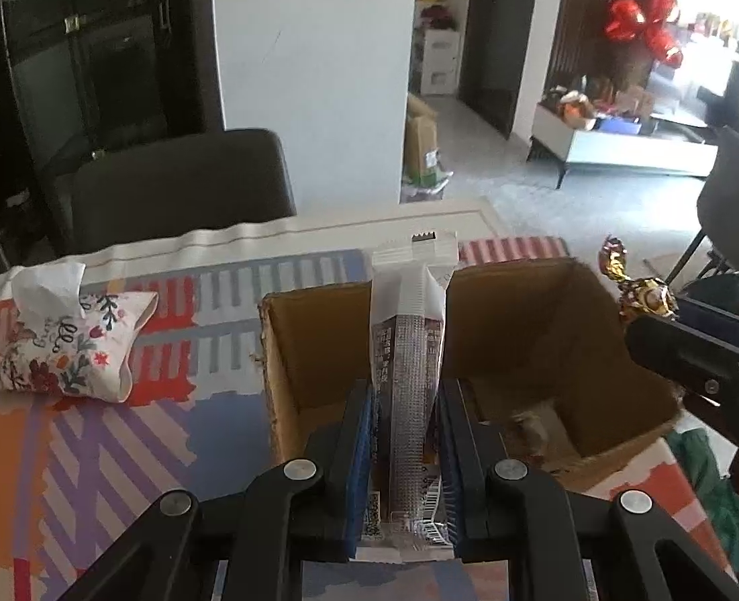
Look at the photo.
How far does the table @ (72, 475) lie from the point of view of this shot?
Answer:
Roughly 29.1 centimetres
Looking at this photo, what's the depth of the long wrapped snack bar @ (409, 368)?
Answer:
Roughly 11.4 centimetres
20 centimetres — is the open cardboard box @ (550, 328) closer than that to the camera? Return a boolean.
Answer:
False
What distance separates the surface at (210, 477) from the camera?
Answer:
Roughly 31.0 centimetres
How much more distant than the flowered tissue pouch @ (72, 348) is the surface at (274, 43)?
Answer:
Roughly 67.5 centimetres
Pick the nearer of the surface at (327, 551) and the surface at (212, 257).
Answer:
The surface at (327, 551)
